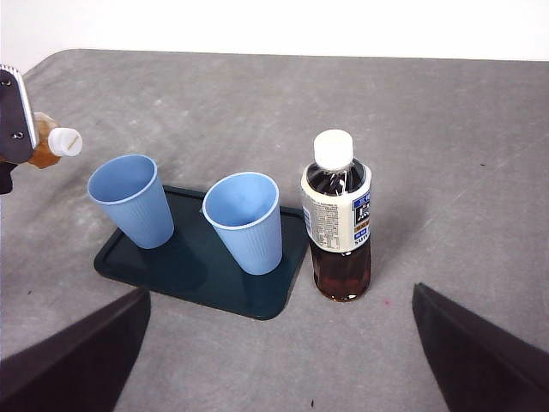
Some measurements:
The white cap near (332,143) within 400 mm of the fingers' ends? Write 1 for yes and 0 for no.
1
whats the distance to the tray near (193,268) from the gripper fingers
~382 mm
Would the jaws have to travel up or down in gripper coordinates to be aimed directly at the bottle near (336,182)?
down
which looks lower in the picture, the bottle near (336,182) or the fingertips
the fingertips
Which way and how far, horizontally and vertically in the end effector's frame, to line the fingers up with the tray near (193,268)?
left: 110 mm, down: 178 mm
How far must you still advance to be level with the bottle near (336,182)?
~195 mm
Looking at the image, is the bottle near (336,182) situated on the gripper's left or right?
right
